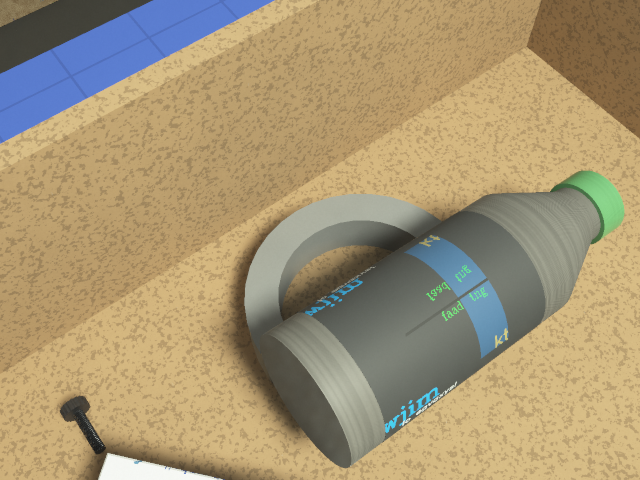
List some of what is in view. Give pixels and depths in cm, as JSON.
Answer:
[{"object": "bolt", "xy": [78, 415], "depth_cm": 31.1}]

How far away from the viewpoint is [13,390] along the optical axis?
1.067ft

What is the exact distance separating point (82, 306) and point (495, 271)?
187 mm

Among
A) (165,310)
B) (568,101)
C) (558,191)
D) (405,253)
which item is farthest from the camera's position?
(568,101)

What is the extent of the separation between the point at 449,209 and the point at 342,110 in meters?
0.08

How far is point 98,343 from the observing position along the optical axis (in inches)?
13.23

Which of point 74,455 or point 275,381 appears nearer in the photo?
point 275,381

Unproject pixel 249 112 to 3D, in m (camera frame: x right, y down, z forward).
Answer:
(-0.030, -0.054, 0.305)

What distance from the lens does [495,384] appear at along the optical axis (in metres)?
0.32

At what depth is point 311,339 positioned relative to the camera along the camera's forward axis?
9.57 inches

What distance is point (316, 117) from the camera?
0.34 m

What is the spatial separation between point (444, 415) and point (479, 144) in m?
0.15

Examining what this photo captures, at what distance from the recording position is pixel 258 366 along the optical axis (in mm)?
330

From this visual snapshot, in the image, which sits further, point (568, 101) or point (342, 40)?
point (568, 101)

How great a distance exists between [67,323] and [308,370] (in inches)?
5.90

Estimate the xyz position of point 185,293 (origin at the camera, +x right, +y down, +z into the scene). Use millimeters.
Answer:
(-65, 26, 348)

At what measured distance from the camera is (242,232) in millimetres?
365

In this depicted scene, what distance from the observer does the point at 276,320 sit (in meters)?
0.32
